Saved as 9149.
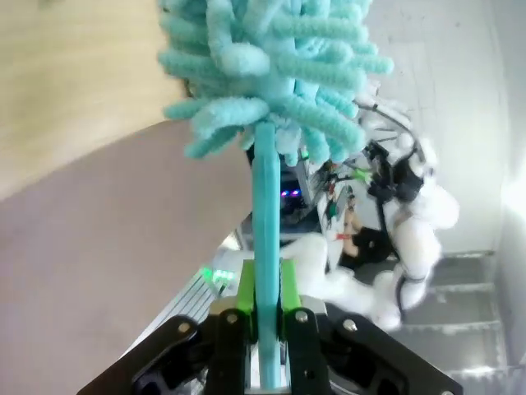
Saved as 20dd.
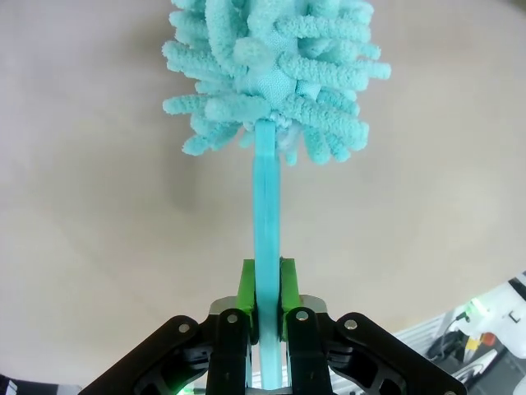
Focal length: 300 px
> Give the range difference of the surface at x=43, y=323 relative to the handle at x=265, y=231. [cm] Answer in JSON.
{"value_cm": 12.4}
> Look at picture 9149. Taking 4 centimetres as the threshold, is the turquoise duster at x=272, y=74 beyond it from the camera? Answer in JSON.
{"value": true}
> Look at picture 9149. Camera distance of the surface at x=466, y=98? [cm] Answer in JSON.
{"value_cm": 257.6}
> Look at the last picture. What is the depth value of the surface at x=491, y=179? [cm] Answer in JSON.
{"value_cm": 27.4}
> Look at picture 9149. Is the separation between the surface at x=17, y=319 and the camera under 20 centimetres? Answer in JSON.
{"value": false}
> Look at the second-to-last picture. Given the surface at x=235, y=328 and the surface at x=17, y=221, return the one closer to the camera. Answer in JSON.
{"value": "surface at x=235, y=328"}
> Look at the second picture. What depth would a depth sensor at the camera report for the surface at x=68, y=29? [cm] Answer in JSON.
{"value_cm": 13.7}
